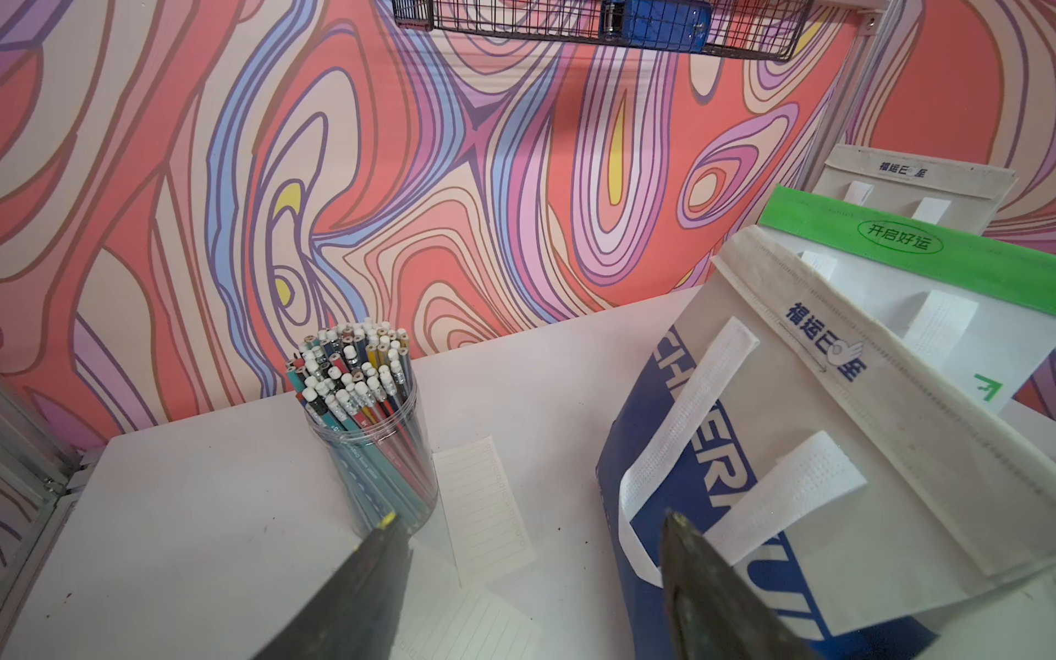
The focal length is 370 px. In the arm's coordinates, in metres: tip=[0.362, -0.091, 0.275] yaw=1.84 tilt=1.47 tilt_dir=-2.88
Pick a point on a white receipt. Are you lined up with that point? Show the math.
White receipt: at (493, 548)
Going straight down, the gripper lands: below the image
Error right in the image ≈ -0.025 m
Error up in the image ≈ 0.132 m
Image right, in the arm's axes = (cos(yaw), sin(yaw)) = (cos(1.84), sin(1.84)) = (-0.266, 0.964)
Image up, in the arm's axes = (-sin(yaw), cos(yaw)) = (-0.964, -0.266)
Move = error right · image right + error up · image up = -0.025 · (-0.266, 0.964) + 0.132 · (-0.964, -0.266) = (-0.121, -0.059) m
New position = tip + move = (0.362, -0.091) + (-0.121, -0.059) = (0.241, -0.150) m
Length of the move = √((-0.121)² + (-0.059)²) = 0.135 m
Lined up (within 0.02 m)? 0.135 ≥ 0.02, so no
